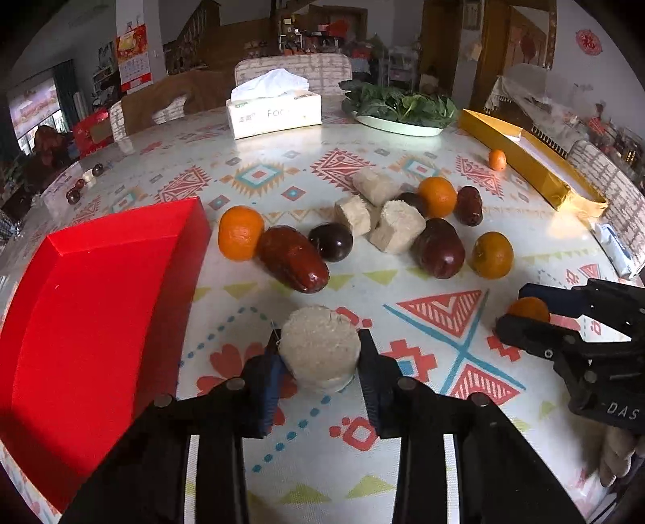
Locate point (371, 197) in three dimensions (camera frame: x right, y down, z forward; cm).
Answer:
(4.0, -6.0, 19.2)

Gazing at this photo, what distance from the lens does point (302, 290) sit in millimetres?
138

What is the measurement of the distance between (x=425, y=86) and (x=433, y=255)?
151.55 inches

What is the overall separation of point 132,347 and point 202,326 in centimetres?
5.3

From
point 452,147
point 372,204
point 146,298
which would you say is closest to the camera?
point 146,298

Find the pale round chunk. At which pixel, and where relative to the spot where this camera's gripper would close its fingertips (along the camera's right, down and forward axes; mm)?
(319, 349), offset (0, -4, -35)

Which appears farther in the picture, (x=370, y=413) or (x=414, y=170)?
(x=414, y=170)

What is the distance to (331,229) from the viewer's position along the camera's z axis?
15.3cm

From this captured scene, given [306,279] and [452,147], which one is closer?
[306,279]

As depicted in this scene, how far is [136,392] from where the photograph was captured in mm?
74

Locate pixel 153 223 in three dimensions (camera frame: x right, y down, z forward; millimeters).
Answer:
(-136, -40, 165)

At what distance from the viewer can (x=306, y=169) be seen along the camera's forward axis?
0.247m

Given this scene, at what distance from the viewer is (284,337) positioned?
3.89 inches

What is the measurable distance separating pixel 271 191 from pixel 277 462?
0.211 metres

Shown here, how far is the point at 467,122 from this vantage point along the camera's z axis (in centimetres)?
38.0

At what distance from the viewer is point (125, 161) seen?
1.064 feet

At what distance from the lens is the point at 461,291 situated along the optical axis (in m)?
0.150

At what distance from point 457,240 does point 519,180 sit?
28.0cm

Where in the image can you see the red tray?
[81, 315]
